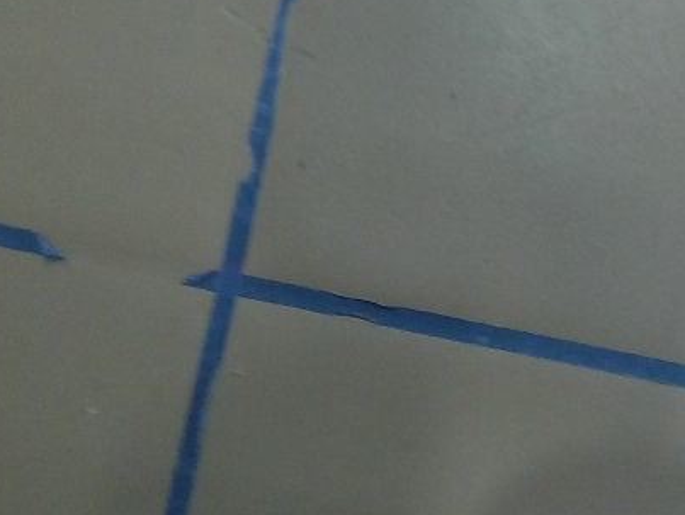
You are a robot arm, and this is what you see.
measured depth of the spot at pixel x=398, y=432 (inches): 13.2
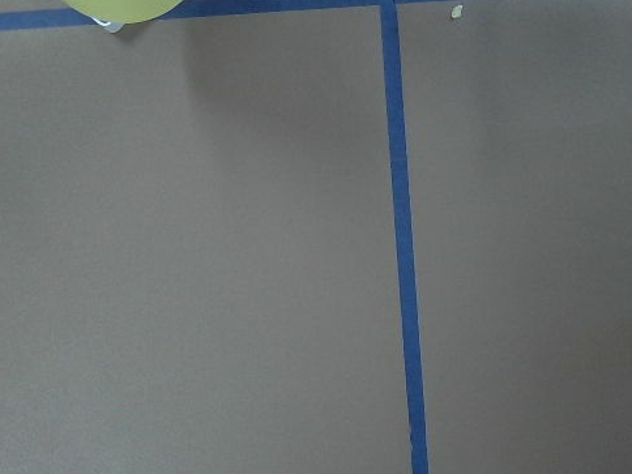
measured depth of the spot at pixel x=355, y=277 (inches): 14.1
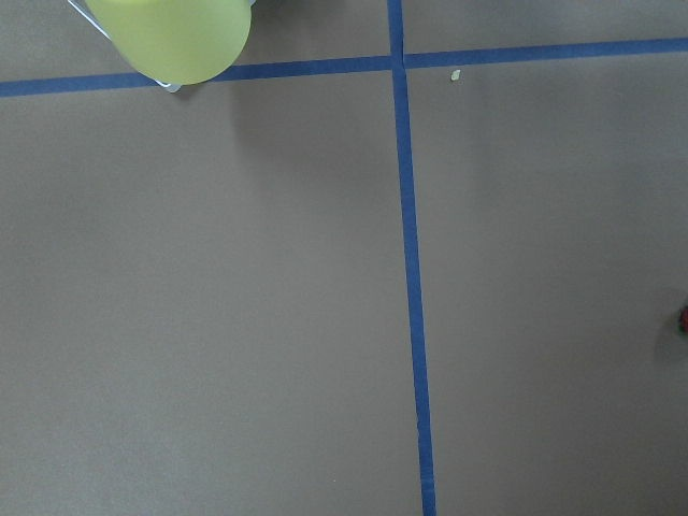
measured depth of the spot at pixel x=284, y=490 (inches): 14.4
